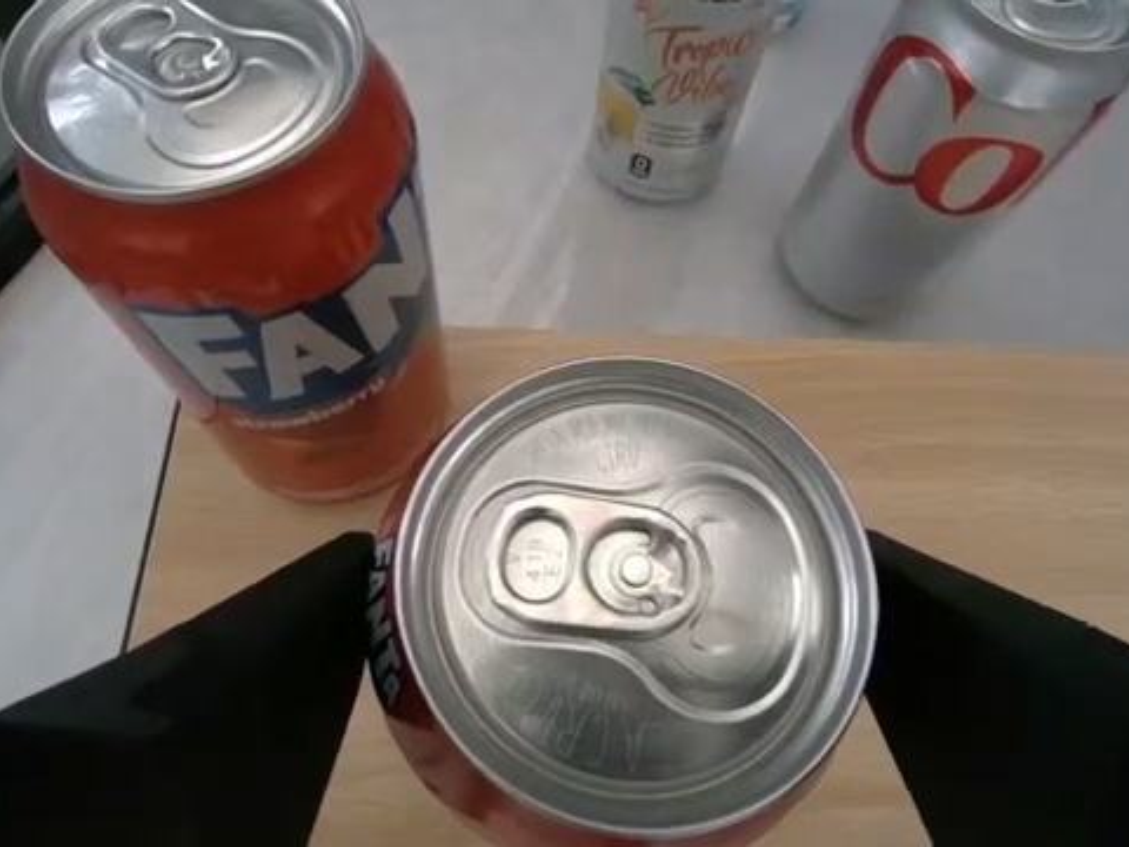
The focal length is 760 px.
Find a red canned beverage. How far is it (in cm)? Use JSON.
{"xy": [622, 587], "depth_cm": 8.5}
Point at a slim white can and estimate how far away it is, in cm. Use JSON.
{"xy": [685, 45], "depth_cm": 24.6}
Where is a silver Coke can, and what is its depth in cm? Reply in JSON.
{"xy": [998, 74], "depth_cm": 19.6}
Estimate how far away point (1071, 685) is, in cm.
6.4
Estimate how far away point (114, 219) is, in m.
0.110
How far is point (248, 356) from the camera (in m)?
0.131
